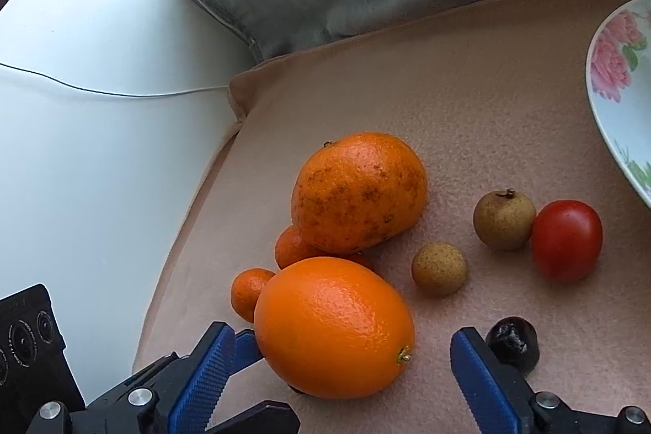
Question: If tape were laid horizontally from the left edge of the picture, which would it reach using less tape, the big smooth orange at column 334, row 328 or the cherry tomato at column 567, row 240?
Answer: the big smooth orange

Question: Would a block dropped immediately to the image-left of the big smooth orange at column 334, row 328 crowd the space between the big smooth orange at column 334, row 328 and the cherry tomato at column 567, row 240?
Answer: no

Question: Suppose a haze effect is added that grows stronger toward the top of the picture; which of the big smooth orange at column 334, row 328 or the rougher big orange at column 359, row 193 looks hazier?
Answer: the rougher big orange

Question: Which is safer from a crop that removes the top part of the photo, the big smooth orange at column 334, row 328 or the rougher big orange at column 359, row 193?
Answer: the big smooth orange

